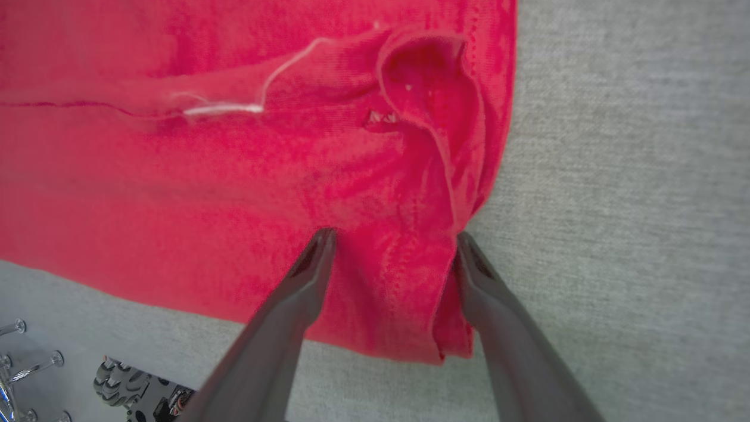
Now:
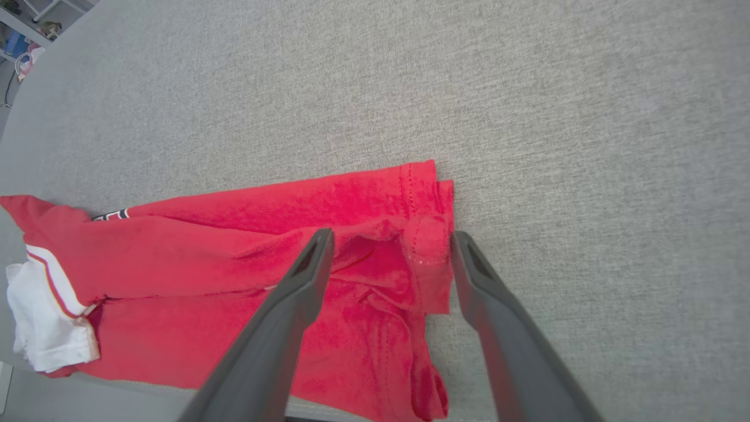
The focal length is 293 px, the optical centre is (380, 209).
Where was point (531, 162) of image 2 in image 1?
[685, 244]
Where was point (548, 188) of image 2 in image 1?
[689, 288]
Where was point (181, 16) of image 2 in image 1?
out of view
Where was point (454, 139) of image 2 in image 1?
[576, 167]
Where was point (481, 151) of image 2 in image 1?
[614, 202]
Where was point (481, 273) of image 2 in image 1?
on the gripper
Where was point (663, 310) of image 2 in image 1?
out of view
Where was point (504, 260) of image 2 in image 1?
[580, 357]
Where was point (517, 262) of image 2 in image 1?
[596, 364]
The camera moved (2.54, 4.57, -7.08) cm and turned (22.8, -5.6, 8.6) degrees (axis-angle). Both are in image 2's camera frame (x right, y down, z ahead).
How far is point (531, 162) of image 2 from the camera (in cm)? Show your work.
Match in image 1: (685, 244)
Lens distortion: too large to triangulate
Depth ≈ 13.3 cm
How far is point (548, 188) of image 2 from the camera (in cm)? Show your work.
Match in image 1: (689, 288)
Lens distortion: too large to triangulate
Depth ≈ 13.0 cm
